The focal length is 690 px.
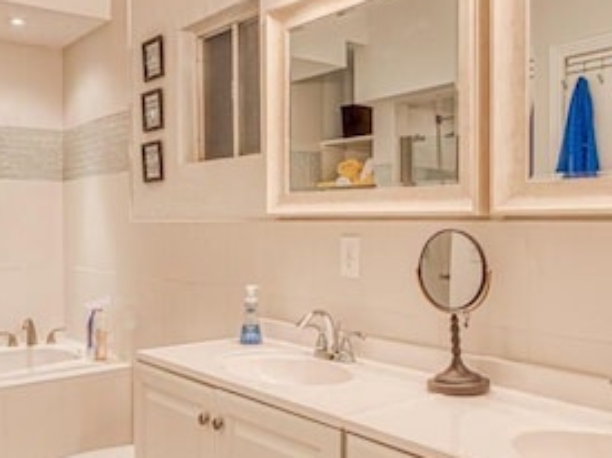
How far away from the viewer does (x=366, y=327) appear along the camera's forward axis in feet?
6.50

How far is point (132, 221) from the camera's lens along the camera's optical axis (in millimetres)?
3100

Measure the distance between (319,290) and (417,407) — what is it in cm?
73

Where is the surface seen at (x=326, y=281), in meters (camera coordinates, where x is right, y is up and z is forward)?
(0.06, -0.16, 2.12)

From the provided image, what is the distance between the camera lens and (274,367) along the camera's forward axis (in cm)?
202

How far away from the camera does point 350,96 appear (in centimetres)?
202

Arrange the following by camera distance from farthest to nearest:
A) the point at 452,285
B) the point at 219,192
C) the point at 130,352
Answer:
the point at 130,352 > the point at 219,192 > the point at 452,285

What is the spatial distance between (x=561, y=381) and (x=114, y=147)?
2418 millimetres

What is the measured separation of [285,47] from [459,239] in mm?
912

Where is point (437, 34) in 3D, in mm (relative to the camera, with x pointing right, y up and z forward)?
(326, 485, 1728)

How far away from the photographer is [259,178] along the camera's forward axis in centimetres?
236

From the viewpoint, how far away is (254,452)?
1.59 m

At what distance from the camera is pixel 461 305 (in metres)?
1.63

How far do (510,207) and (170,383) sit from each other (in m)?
1.01

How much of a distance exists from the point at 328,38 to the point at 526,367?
3.63 ft

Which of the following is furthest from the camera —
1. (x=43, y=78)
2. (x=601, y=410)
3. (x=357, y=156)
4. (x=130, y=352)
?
(x=43, y=78)

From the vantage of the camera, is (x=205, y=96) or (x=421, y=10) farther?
(x=205, y=96)

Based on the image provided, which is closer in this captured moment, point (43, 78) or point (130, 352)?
point (130, 352)

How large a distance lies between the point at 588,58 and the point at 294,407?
96 centimetres

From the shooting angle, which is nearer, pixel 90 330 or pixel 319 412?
pixel 319 412

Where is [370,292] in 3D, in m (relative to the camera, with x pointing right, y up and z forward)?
(0.18, -0.18, 1.97)

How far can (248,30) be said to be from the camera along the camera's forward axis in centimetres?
253

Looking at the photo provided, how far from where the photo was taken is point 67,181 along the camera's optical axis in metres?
3.76
